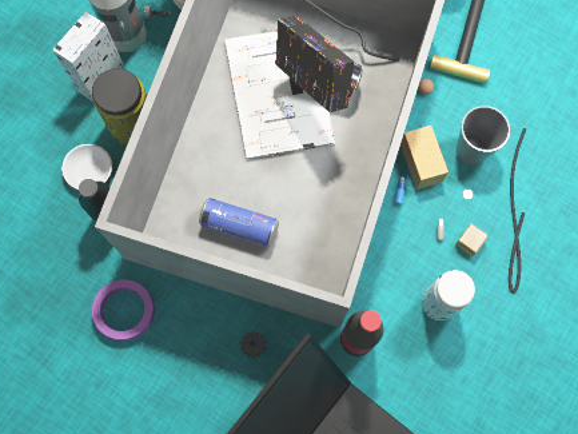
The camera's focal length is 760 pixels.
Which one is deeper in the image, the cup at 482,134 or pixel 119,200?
the cup at 482,134
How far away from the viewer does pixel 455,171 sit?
1.41 metres
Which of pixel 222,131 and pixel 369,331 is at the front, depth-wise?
pixel 369,331
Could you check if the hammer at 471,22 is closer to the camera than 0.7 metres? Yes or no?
no
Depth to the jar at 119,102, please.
1.28 metres
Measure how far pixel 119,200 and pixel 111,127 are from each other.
0.21 metres
